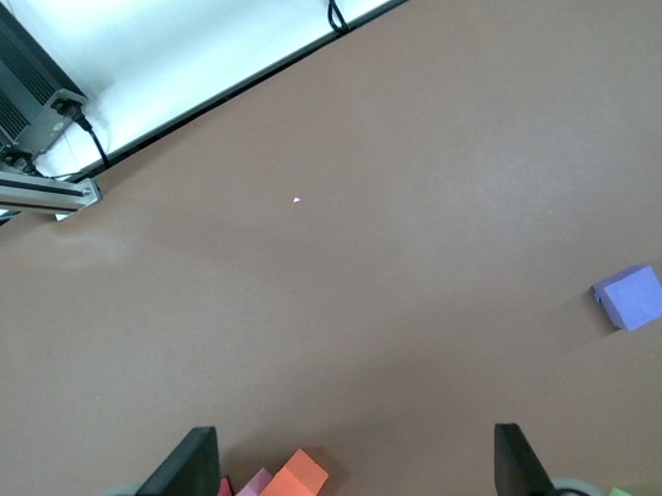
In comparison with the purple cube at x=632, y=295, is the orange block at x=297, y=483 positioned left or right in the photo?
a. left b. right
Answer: a
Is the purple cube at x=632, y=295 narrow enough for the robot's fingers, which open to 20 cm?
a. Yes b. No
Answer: a
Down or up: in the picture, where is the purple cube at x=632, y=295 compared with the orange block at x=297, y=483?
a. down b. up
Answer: b
